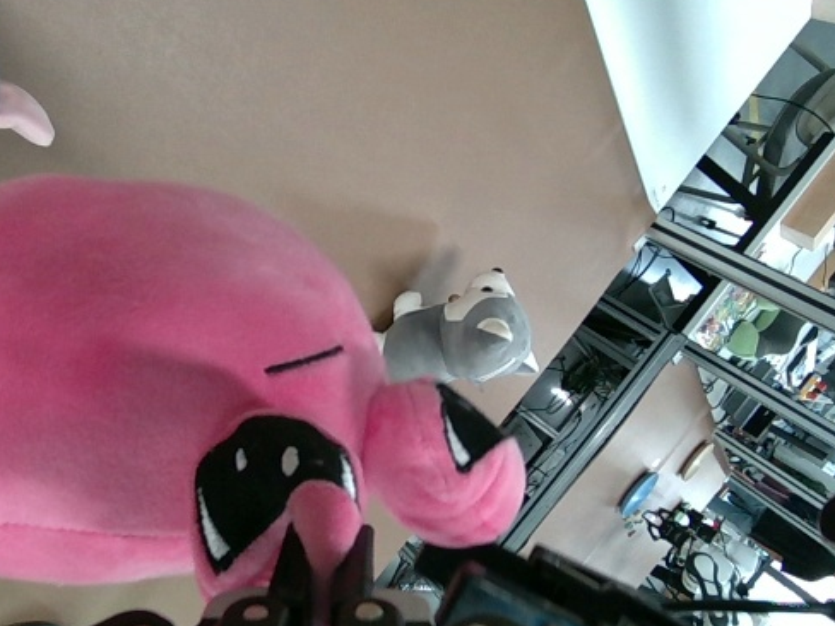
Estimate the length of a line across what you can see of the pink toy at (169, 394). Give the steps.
Actual size: about 11.9 cm
Endpoints: (159, 574), (182, 186)
Size in the image = sqrt((182 - 159)^2 + (574 - 186)^2) = 389 px
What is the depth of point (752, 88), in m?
1.194
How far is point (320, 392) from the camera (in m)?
0.202
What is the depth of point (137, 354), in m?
0.186
